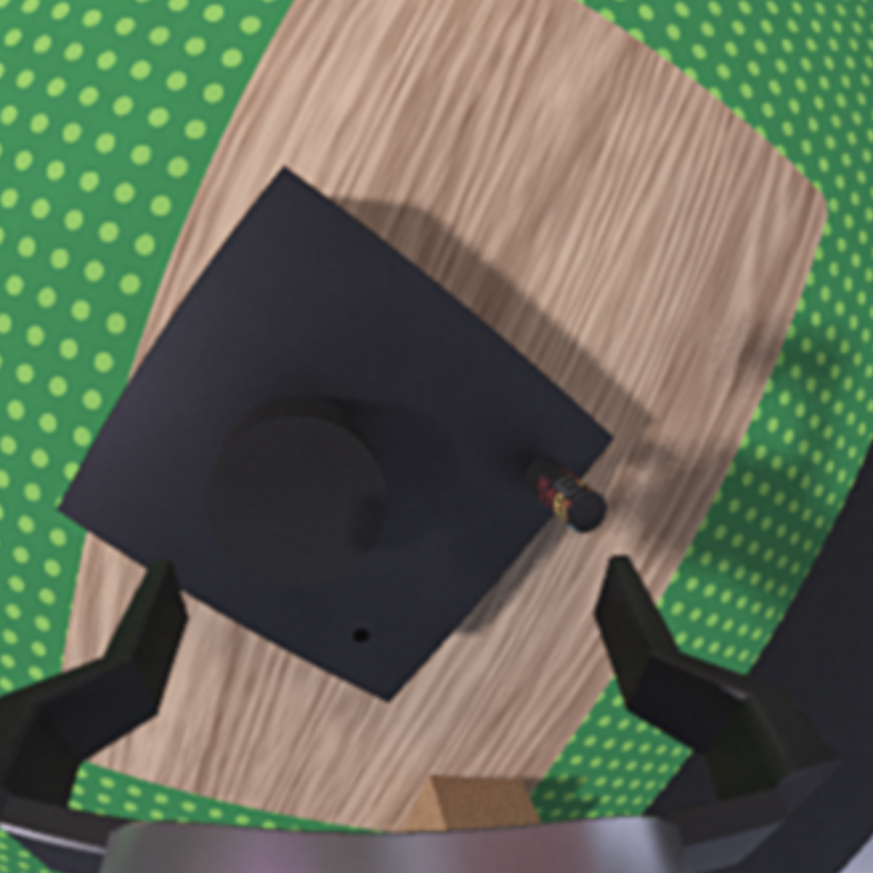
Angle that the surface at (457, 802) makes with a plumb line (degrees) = 0
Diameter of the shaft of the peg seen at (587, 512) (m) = 0.014
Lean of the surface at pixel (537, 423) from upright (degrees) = 90
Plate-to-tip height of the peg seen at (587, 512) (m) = 0.036
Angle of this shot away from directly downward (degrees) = 20
